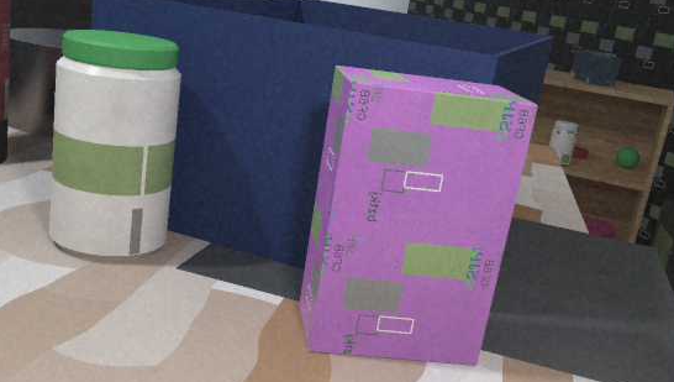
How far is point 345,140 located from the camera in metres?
0.405

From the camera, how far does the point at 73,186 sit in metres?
0.498

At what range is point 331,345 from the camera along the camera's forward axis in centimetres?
43.8

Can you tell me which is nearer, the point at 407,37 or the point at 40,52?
the point at 40,52

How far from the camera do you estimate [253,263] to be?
55.2 centimetres

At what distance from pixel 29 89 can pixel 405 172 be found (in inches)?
20.80

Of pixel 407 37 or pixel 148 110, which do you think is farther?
pixel 407 37

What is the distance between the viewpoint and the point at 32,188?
63.5 cm

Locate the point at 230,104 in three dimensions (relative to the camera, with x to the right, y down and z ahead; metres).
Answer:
(-0.076, -0.062, 0.549)

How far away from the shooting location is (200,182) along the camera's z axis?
0.571 metres

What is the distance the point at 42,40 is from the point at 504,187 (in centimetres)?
67.8

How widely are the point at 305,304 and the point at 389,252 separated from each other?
0.238 feet

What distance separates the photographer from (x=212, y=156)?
563 millimetres

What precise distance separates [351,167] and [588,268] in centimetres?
32.9

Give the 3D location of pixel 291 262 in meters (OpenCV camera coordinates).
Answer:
(-0.033, 0.052, 0.559)

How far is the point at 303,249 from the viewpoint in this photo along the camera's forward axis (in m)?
0.554

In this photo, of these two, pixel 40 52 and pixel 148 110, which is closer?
pixel 148 110
